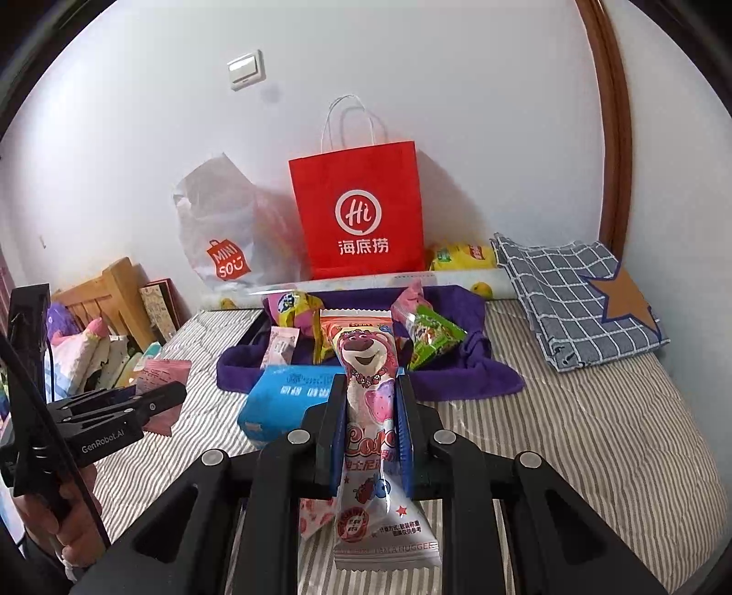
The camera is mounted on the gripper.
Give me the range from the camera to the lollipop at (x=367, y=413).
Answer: Roughly 105 mm.
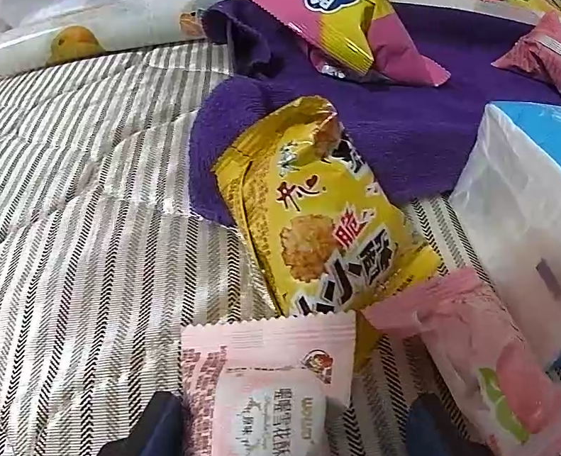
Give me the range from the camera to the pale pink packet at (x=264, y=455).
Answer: Roughly 90 mm.
